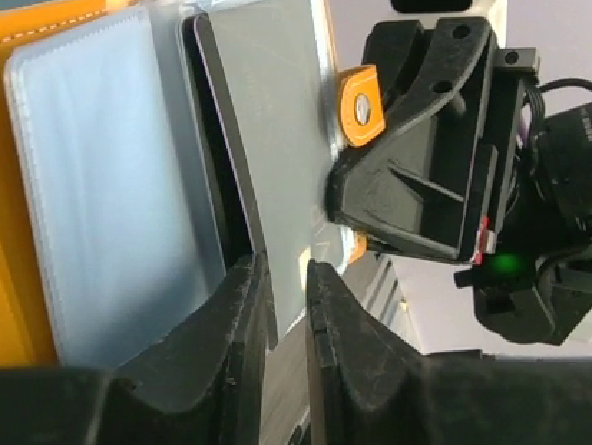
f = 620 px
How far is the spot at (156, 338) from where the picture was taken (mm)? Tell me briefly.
133 mm from the camera.

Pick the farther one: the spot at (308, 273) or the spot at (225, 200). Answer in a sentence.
The spot at (225, 200) lies farther out.

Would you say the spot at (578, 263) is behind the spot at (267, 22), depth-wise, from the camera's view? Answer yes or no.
Yes

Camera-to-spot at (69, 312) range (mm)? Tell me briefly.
Maybe 110 mm.

